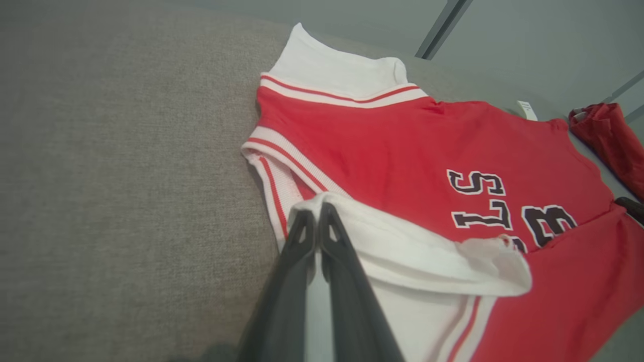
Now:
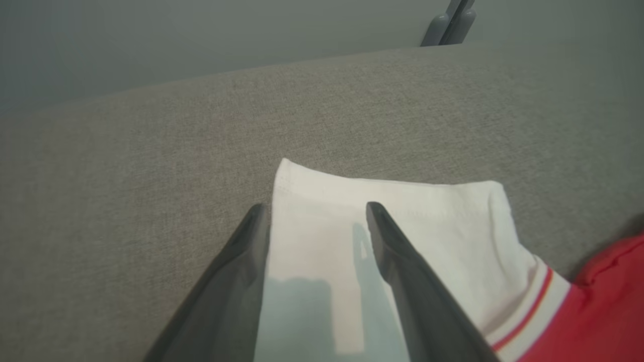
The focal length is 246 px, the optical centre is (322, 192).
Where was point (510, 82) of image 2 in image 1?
[466, 80]
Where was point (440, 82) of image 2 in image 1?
[425, 66]
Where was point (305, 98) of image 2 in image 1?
[348, 47]
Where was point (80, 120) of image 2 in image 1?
[220, 14]
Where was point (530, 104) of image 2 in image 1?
[476, 91]
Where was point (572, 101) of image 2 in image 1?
[503, 99]
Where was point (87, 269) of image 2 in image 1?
[233, 63]
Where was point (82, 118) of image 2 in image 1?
[222, 13]
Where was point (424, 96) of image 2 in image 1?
[415, 67]
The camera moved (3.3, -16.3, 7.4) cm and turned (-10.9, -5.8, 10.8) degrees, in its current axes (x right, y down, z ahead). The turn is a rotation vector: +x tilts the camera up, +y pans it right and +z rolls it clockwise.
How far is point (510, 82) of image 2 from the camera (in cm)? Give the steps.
In image 1: (466, 80)
Lens distortion: too large to triangulate
Depth ≈ 21.0 cm
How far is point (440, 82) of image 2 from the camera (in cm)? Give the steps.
In image 1: (425, 66)
Lens distortion: small
Corrected for the turn = (425, 66) rotated by (10.9, 5.8, -10.8) degrees = (437, -33)
Parallax in y = -33 - 82 = -115 px
Pixels from centre = -33 - 192 = -225 px
Depth = (focal length · move down - pixels from centre · move ahead) / parallax = (246 · (-16.3) - (-225) · 7.4) / (-115) = (-4009.8 - (-1665)) / (-115) = -2344.8 / (-115) = 20.4 cm
